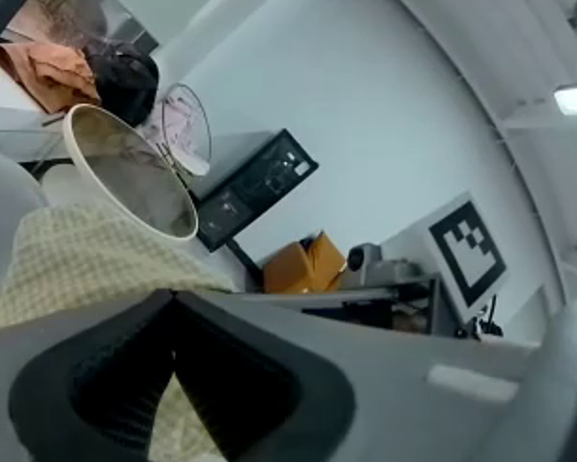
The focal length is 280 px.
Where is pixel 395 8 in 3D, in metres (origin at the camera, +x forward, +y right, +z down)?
(2.341, 1.202, -1.976)

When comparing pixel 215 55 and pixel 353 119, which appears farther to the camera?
pixel 353 119

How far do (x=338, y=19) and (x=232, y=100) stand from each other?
4.132 ft

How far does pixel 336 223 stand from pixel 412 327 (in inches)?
104.63

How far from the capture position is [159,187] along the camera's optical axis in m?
1.143

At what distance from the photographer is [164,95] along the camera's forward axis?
1.211 metres

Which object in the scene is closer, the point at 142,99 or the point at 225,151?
the point at 142,99

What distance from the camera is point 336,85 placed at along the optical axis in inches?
96.77

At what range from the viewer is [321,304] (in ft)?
0.579

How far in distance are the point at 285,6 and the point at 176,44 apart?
863mm

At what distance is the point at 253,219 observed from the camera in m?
2.296

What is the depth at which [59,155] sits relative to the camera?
91.7cm

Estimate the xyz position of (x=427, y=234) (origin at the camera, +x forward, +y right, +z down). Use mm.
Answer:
(188, 85, 5)

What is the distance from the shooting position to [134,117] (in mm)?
1092

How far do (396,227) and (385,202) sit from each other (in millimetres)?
273

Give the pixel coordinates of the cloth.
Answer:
(89,261)

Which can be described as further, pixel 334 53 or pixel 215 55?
pixel 334 53

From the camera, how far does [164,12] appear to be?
3.112 ft
